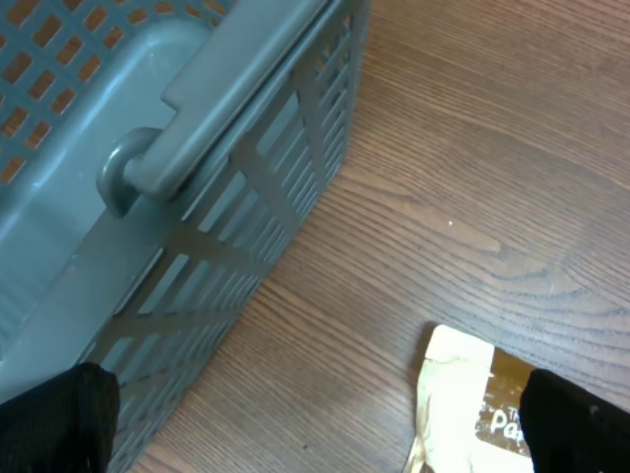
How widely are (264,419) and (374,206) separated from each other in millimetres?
197

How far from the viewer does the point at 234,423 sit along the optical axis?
34.5 cm

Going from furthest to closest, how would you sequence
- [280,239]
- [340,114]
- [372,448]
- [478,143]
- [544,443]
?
[478,143] > [372,448] > [280,239] > [340,114] > [544,443]

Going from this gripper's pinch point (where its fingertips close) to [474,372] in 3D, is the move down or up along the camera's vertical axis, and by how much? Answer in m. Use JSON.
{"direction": "down", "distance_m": 0.061}

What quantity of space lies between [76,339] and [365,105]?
32.8 centimetres

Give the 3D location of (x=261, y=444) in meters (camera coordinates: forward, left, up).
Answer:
(0.340, 0.043, -0.167)

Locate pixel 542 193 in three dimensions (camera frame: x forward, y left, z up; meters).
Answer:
(0.351, -0.188, 0.035)

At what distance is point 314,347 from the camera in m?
0.349

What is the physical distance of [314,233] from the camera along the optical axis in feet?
1.206

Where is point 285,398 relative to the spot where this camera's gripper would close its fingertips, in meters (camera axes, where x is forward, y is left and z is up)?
(0.249, 0.023, -0.097)

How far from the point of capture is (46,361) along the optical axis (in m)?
0.111

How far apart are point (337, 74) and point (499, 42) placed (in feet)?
0.876

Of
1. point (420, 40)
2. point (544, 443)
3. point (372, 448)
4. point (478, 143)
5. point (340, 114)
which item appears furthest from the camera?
point (420, 40)

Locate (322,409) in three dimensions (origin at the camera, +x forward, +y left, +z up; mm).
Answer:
(339, -6, -138)

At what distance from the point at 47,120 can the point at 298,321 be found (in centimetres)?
27.5

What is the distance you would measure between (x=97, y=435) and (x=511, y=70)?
407 mm

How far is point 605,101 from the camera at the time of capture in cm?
36.0

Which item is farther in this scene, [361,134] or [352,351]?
[361,134]

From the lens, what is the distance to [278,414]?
0.342 m

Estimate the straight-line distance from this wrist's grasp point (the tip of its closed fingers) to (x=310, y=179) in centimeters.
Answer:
19.1

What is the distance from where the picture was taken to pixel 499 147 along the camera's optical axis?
36.3 centimetres

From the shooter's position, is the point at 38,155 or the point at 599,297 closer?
the point at 599,297

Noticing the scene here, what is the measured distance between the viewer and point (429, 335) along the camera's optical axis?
0.340 m

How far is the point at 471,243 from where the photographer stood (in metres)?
0.350

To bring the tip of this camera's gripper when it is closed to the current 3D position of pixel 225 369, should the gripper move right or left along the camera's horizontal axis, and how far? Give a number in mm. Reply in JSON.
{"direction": "left", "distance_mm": 74}

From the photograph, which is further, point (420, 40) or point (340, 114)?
point (420, 40)

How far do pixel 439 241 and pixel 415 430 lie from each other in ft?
0.493
